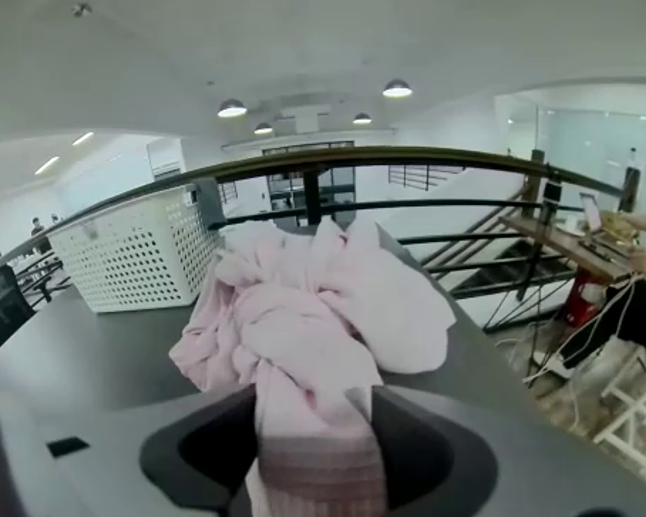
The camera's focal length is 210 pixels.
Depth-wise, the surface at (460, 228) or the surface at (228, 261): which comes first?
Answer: The surface at (228, 261)
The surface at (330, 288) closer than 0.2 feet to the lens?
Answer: Nope
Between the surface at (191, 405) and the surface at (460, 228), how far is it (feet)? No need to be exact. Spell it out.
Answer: Ten feet
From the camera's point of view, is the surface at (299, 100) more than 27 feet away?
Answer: Nope
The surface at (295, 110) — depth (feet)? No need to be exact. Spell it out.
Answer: Seventeen feet
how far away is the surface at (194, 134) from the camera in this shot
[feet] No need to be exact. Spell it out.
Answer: Fourteen feet
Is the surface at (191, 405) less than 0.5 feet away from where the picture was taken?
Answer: Yep
